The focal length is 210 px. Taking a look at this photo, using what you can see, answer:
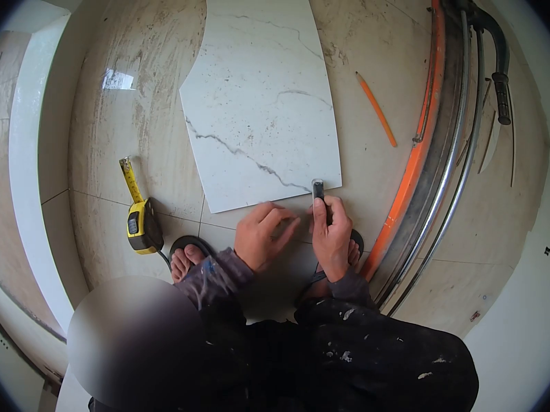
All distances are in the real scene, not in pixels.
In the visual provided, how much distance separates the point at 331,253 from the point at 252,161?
0.203 metres

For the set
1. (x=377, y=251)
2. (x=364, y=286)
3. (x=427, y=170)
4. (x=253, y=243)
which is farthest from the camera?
(x=377, y=251)

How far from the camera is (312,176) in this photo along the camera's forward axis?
36.8cm

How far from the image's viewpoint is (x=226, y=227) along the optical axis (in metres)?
0.394

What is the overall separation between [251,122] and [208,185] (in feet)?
0.430

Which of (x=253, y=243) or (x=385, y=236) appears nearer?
(x=253, y=243)

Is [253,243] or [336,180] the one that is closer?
[253,243]

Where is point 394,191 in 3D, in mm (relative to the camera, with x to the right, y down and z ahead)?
(271, -34, 424)

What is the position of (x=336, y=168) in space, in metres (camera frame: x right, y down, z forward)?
(0.110, -0.068, 0.366)

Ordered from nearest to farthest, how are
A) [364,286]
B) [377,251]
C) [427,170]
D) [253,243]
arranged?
[253,243], [364,286], [427,170], [377,251]

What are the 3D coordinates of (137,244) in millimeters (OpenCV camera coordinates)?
(-234, 65, 301)

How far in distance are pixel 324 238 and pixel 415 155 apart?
0.280 metres

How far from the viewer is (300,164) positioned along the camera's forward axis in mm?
358

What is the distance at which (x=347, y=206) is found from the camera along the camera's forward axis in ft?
1.367

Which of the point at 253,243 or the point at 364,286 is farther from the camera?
the point at 364,286

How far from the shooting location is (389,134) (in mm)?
366

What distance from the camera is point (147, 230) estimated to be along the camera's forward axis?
1.036 ft

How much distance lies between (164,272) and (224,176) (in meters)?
0.266

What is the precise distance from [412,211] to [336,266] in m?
0.250

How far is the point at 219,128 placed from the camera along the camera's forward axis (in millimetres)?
318

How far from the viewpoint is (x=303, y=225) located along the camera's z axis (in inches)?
15.94

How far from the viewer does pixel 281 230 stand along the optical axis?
0.359m

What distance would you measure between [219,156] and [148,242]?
0.193m
